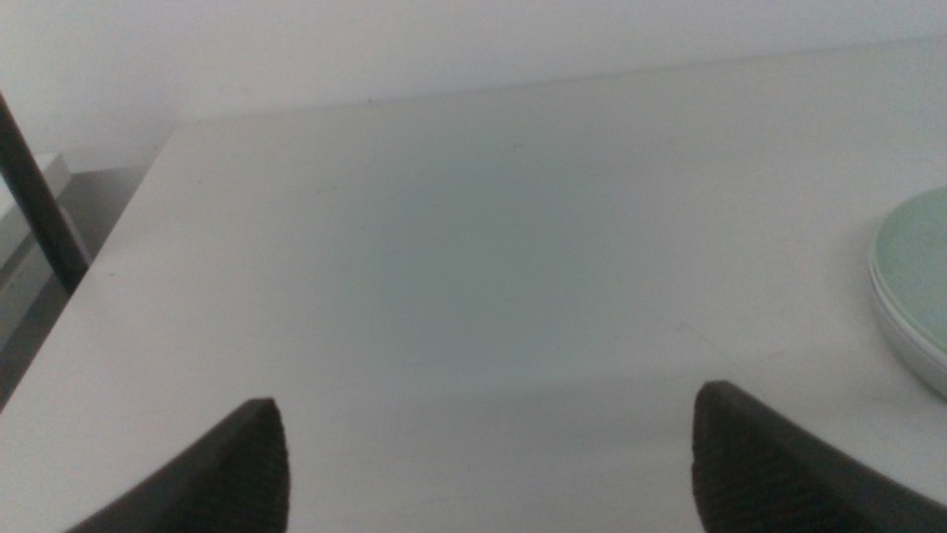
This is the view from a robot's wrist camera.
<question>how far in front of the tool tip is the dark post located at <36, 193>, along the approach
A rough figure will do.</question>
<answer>Around 26 centimeters.</answer>
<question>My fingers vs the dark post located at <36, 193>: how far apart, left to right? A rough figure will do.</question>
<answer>Left 24 centimeters.</answer>
